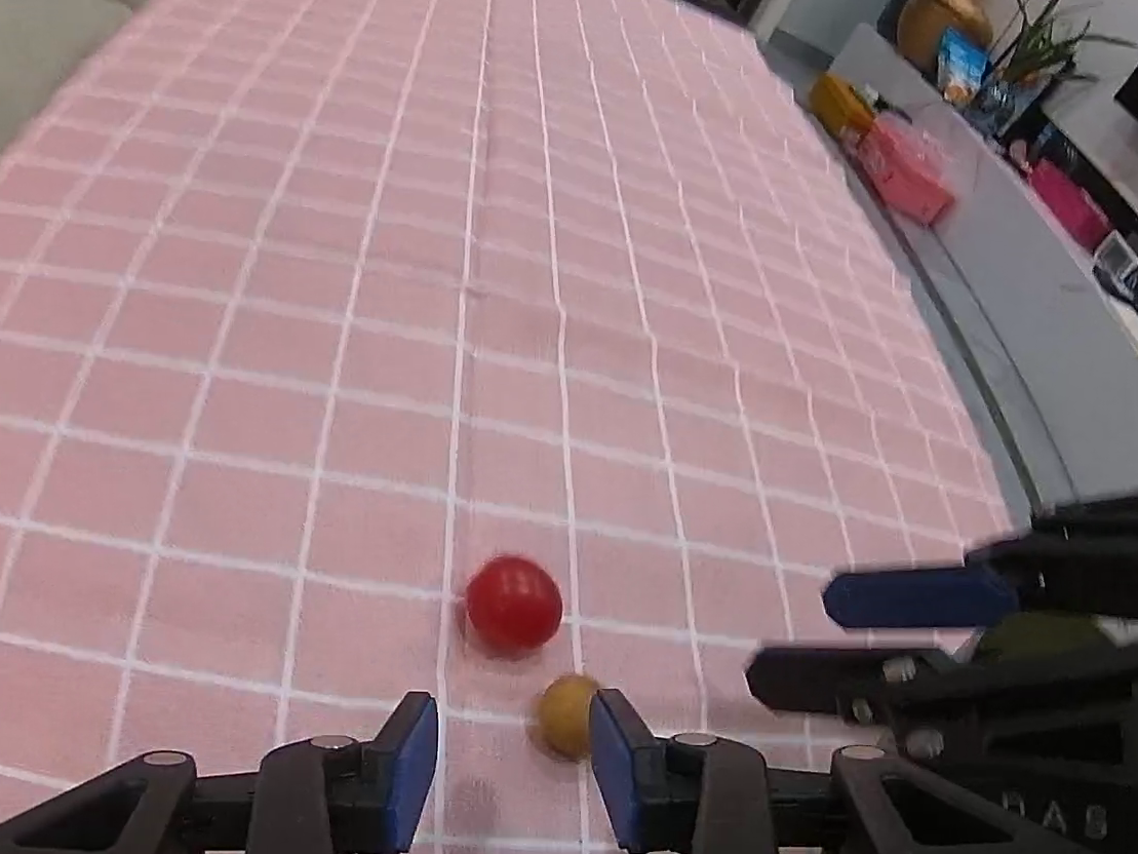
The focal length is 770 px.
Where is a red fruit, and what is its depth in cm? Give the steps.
Pixel: (513, 605)
Opposite edges: (473, 573), (548, 643)
Span in the image = sqrt((548 - 473)**2 + (643 - 573)**2) = 103 px
True span ~ 3.1 cm
Distance = focal length * true span / span in the image = 770 * 3.1 / 103 = 23.2 cm
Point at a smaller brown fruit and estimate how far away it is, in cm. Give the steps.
Pixel: (567, 715)
Opposite edges: (558, 755), (569, 675)
Span in the image = sqrt((569 - 558)**2 + (755 - 675)**2) = 81 px
True span ~ 2.4 cm
Distance = focal length * true span / span in the image = 770 * 2.4 / 81 = 22.8 cm
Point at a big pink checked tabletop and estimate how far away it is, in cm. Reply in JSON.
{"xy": [306, 305], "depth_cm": 29.2}
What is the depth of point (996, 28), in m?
1.606
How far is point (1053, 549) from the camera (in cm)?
16.6
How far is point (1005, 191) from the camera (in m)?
1.468
